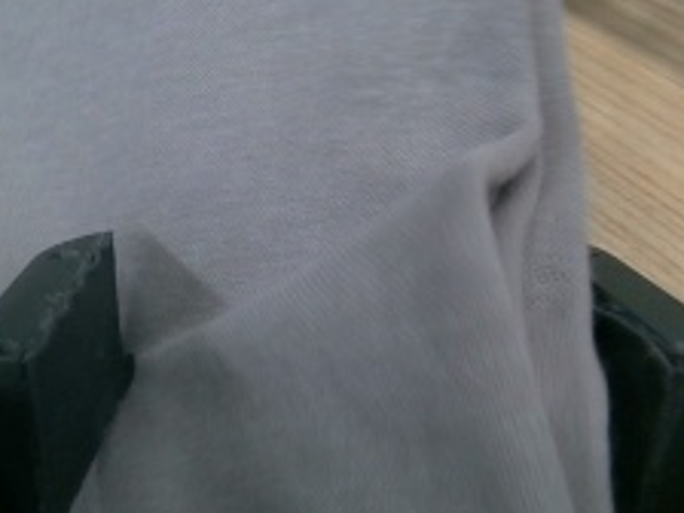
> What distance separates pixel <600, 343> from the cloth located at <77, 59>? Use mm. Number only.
105
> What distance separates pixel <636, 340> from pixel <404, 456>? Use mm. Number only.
30
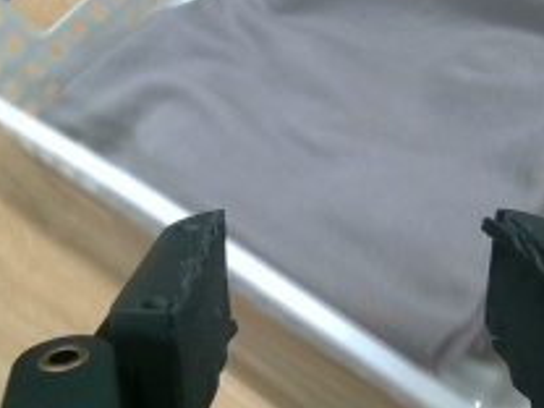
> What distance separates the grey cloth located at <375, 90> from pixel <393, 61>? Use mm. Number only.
15
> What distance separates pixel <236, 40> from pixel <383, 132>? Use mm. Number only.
86
